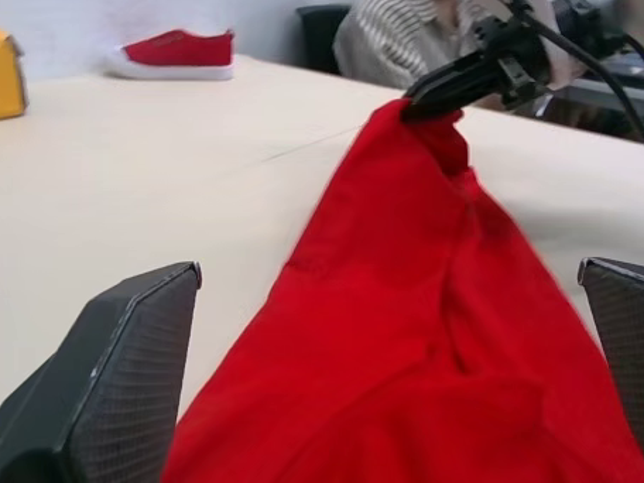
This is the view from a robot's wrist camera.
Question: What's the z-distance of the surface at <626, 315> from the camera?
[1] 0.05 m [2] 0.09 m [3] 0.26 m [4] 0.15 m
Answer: 2

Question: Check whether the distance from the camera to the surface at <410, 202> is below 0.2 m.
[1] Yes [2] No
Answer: 2

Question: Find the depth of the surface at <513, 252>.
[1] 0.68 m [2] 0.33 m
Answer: 2

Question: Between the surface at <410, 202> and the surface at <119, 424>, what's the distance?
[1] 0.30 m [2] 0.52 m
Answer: 1

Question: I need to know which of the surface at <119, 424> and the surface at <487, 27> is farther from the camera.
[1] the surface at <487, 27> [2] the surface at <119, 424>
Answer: 1

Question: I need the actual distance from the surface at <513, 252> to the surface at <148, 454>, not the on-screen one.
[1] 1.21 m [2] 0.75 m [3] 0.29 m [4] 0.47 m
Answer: 3

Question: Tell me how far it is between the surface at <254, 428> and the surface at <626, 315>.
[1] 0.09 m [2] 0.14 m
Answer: 2

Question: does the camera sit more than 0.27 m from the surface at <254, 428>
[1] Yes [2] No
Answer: 2

